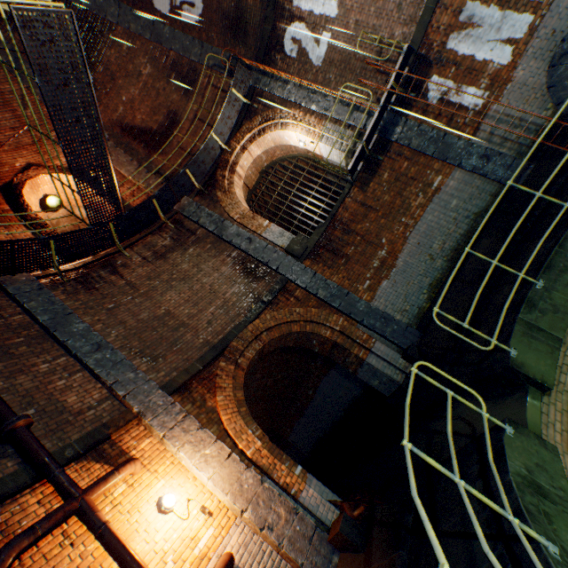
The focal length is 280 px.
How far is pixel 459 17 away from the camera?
7.24m

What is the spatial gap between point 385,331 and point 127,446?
6.62 meters

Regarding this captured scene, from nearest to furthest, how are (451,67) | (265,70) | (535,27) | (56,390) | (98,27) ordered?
1. (56,390)
2. (535,27)
3. (451,67)
4. (265,70)
5. (98,27)

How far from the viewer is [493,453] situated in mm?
3451

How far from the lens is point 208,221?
33.1 feet

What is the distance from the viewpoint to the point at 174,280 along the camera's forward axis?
8.85m

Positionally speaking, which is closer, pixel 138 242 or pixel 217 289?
pixel 217 289

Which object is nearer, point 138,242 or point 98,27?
point 138,242

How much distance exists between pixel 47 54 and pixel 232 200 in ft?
19.2

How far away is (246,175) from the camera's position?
41.4 feet

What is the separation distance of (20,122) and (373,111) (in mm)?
11881

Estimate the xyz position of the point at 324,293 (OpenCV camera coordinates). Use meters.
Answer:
(1.24, 0.29, 8.69)

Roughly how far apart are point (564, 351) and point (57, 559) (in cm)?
793

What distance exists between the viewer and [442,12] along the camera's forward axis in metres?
7.36

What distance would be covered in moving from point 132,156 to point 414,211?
1065 centimetres

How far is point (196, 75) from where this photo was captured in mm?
11062

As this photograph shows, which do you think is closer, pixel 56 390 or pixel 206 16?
pixel 56 390

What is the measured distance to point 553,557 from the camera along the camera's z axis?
2250 millimetres

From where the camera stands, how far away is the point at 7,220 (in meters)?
8.50

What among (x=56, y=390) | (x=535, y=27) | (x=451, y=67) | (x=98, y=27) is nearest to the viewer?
(x=56, y=390)

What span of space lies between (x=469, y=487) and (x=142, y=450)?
4998mm

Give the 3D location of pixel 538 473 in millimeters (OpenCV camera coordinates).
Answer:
(2847, 2121, 3180)

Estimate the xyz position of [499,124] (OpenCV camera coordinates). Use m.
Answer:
(5.85, -4.33, 7.72)
